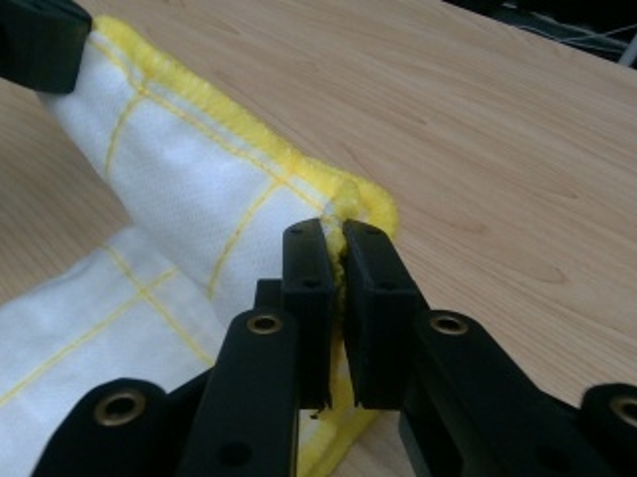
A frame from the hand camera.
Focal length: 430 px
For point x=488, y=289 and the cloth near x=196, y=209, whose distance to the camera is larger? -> point x=488, y=289
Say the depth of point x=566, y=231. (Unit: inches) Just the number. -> 9.3
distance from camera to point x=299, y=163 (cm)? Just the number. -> 10.4
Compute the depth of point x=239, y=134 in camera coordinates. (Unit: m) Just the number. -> 0.110
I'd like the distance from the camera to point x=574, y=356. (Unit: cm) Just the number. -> 18.8
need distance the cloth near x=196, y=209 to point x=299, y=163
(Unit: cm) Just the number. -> 2.9
